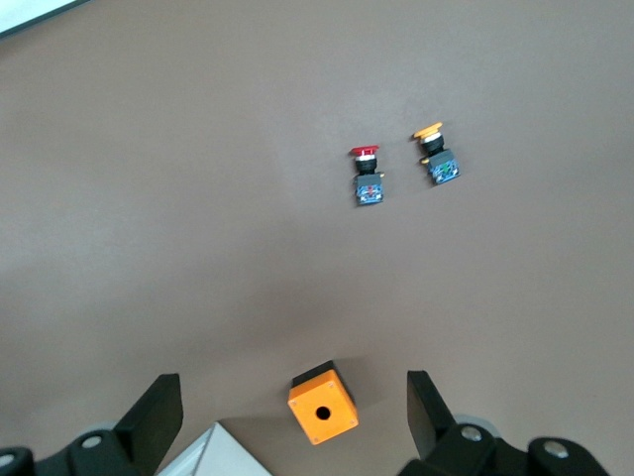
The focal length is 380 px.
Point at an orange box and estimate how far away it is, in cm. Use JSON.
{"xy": [320, 399], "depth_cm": 52.9}
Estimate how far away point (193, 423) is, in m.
0.608
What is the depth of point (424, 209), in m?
0.548
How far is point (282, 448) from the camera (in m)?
0.612
